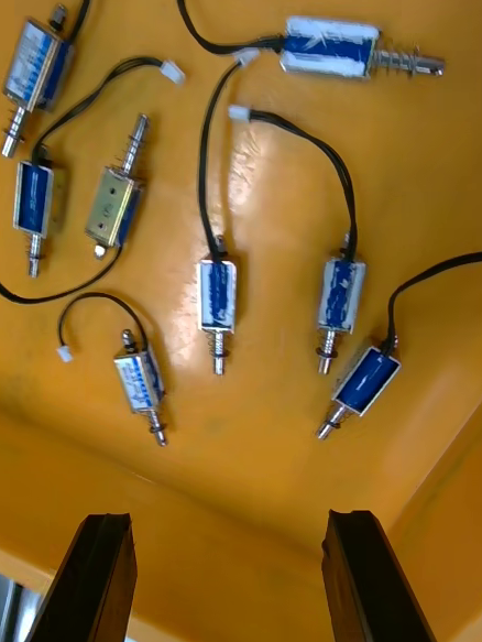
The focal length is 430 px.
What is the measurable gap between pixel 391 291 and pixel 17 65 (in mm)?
172

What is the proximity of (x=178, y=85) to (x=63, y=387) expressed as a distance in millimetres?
157

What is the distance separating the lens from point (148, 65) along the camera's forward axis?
0.168 meters

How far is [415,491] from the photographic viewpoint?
0.672 feet

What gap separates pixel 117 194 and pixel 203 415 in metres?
0.112

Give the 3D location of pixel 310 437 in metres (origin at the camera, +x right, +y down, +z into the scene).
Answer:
(0.033, 0.056, 0.208)

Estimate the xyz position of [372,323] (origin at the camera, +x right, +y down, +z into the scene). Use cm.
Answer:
(5.5, 0.1, 18.3)

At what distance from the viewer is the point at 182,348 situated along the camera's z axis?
8.13 inches

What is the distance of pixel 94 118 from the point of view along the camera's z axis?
17.9 centimetres

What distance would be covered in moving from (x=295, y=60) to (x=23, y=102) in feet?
0.352

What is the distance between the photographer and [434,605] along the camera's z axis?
17.5 cm

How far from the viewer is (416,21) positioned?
0.471 feet

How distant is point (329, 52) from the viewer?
0.144m

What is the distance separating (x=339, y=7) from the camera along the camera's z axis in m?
0.146

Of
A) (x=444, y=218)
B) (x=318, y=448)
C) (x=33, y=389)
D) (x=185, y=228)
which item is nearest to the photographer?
(x=444, y=218)

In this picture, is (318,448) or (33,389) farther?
(33,389)

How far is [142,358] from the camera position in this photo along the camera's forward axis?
198mm

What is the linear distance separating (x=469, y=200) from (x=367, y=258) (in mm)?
41

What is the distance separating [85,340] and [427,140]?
6.85 inches

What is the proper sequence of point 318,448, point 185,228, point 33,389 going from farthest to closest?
point 33,389 → point 318,448 → point 185,228

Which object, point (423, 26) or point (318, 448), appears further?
point (318, 448)

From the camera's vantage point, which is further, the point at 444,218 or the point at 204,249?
the point at 204,249

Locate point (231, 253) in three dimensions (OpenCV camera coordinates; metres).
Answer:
(-0.004, -0.029, 0.187)
